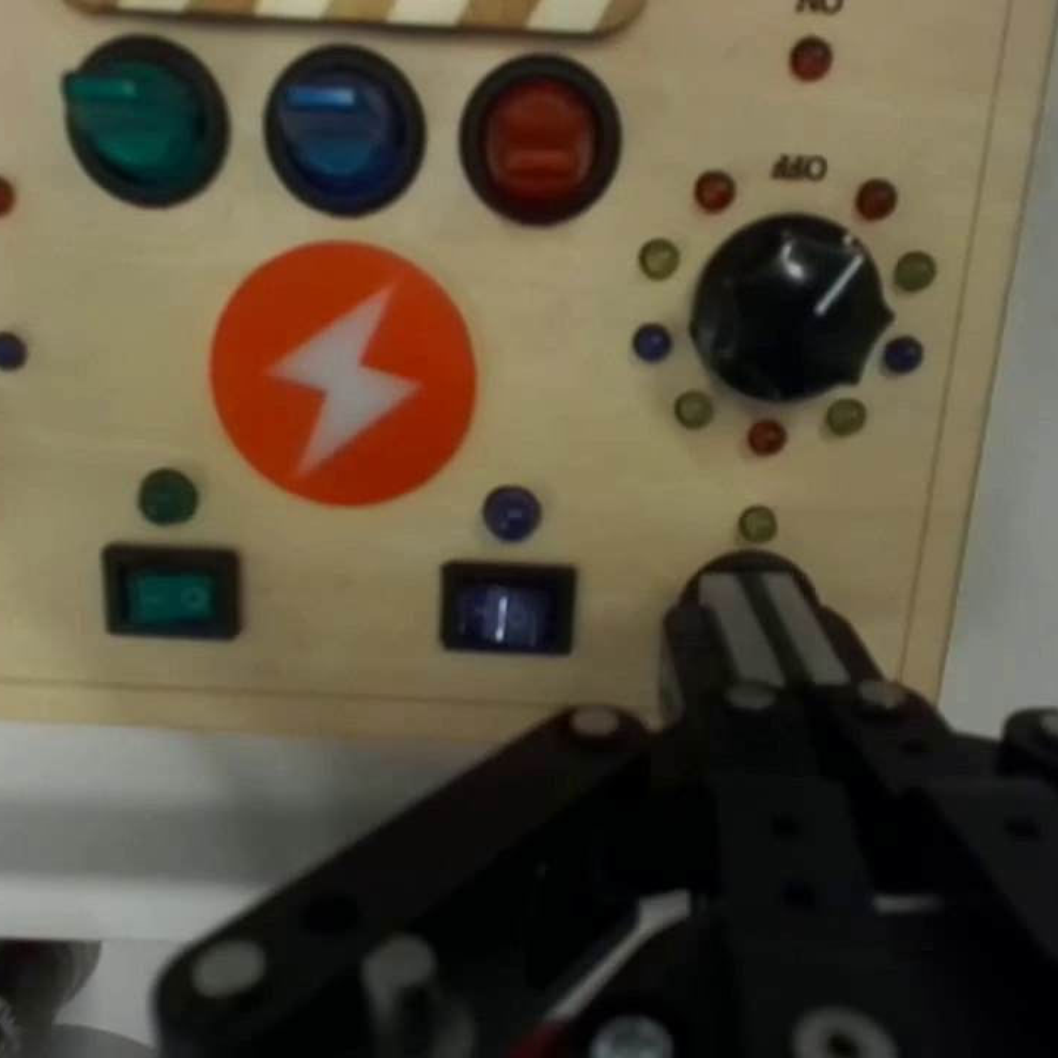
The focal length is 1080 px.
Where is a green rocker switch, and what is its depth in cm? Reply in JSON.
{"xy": [172, 595], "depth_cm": 16.8}
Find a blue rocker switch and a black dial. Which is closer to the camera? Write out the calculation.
Blue rocker switch: at (507, 610), depth: about 16.7 cm
Black dial: at (788, 310), depth: about 14.2 cm
Comparison: 14.2 < 16.7
Closer to the camera: black dial
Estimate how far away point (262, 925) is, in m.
0.090
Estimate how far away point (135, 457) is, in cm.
16.5
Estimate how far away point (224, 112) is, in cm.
15.0
